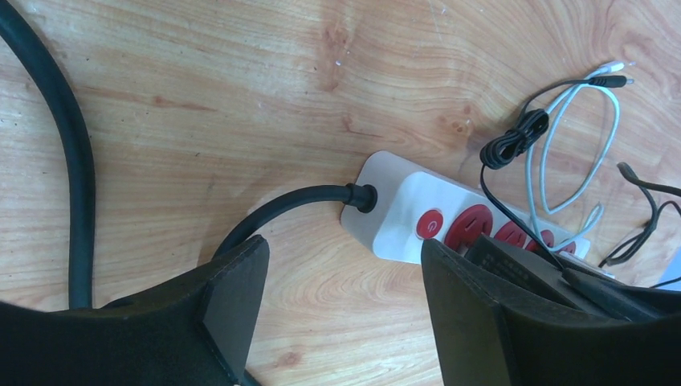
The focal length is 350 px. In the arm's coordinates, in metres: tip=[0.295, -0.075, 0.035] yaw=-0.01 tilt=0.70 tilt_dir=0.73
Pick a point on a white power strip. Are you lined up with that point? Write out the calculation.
White power strip: pixel (429, 208)
Going straight down, the gripper lands at: (316, 214)
Offset right in the picture: about 0.045 m
Offset up in the picture: about 0.005 m
Picture right, in the arm's axes = (cos(yaw), sin(yaw)) = (cos(-0.01), sin(-0.01)) = (1.000, -0.010)
Picture up, in the arm's axes = (-sin(yaw), cos(yaw)) = (0.010, 1.000)
Move = offset right * picture right + offset up * picture up = 0.045 * (1.000, -0.010) + 0.005 * (0.010, 1.000) = (0.045, 0.005) m
Target = tip + move = (0.295, -0.075) + (0.045, 0.005) = (0.340, -0.070) m
Length of the move = sqrt(0.045^2 + 0.005^2) = 0.045 m
Lined up (within 0.02 m)? 0.045 >= 0.02, so no
